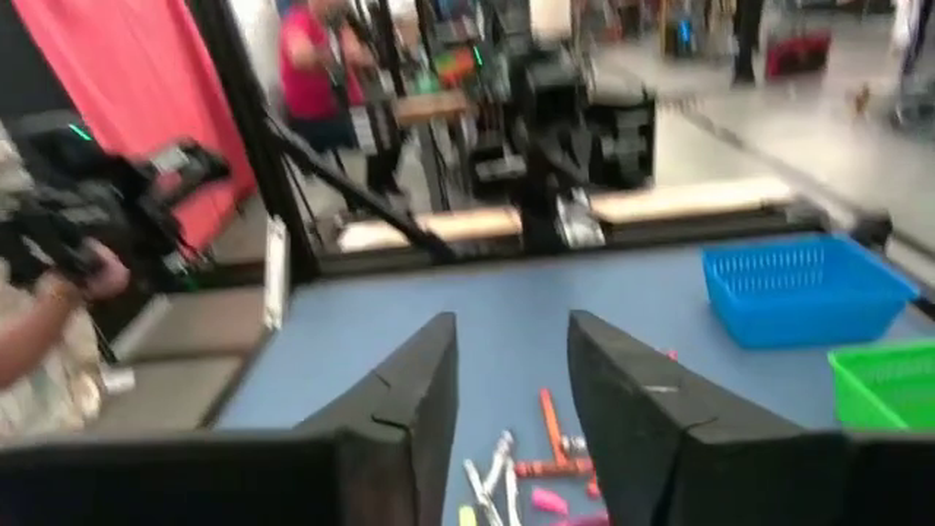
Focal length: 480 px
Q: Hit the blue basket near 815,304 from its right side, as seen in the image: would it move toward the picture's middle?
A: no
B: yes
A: B
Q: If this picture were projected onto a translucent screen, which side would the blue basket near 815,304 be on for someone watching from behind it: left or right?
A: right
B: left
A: B
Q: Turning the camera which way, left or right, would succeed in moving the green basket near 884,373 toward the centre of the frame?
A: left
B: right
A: B
